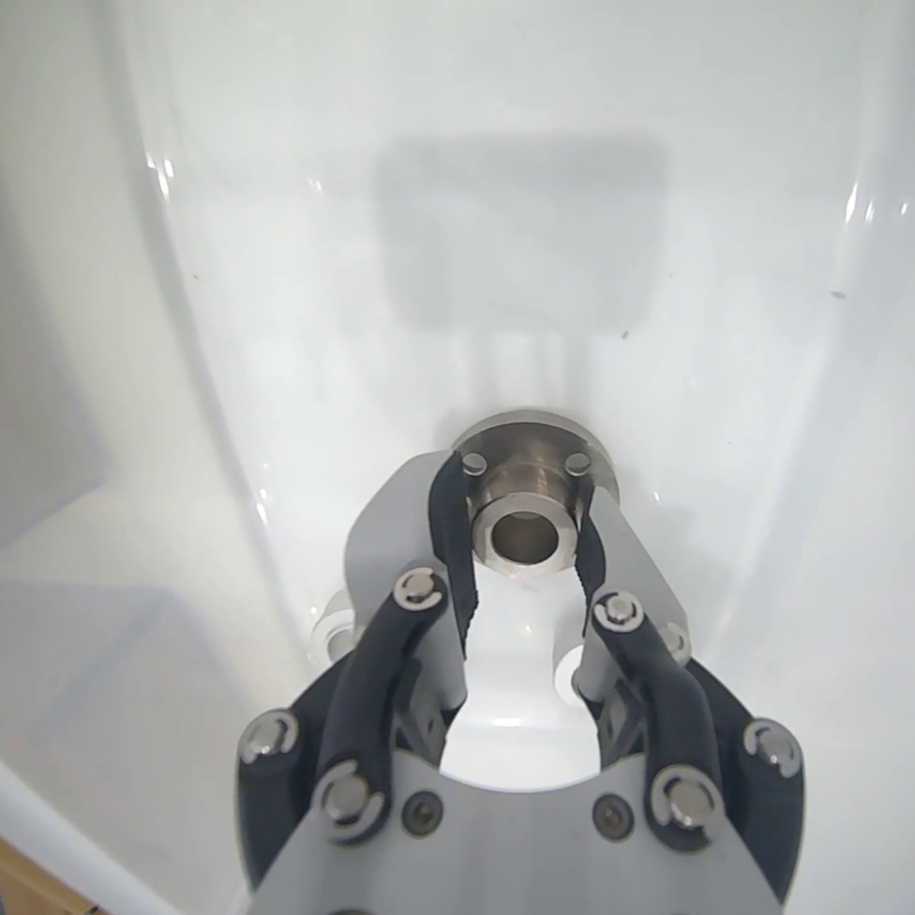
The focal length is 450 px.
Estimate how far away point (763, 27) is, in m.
0.084
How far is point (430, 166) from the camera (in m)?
0.102
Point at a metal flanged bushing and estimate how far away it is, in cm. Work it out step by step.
Position in the image: (525, 532)
Opposite edges: (525, 409), (555, 572)
Apparent span = √((555 - 525)² + (572 - 409)²) = 166 px
True span ≈ 4.8 cm
Distance = focal length · true span / apparent span = 450 · 4.8 / 166 = 13.0 cm
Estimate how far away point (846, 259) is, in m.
0.105
